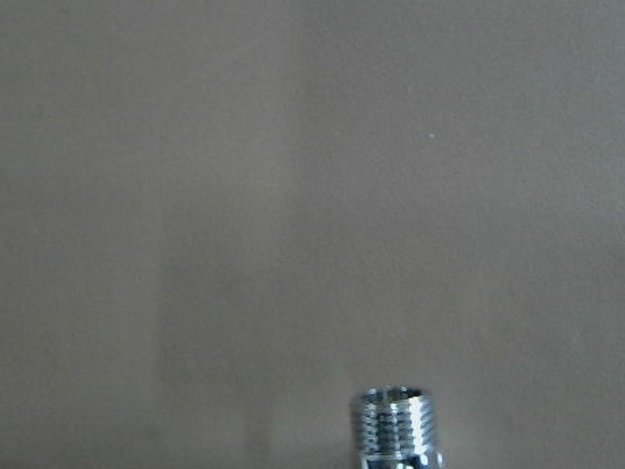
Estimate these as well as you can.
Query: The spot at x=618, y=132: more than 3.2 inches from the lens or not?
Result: Yes.
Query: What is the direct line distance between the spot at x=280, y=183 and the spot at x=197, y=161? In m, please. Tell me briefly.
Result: The distance from the spot at x=280, y=183 to the spot at x=197, y=161 is 0.026 meters.
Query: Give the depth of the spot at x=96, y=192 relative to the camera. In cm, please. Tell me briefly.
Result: The camera sees the spot at x=96, y=192 at a depth of 19.7 centimeters.
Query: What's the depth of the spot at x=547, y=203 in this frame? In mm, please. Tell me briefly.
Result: The spot at x=547, y=203 is at a depth of 172 millimeters.
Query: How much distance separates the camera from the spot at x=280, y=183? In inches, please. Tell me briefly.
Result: Relative to the camera, the spot at x=280, y=183 sits at a depth of 7.3 inches.
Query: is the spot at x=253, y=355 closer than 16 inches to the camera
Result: Yes.
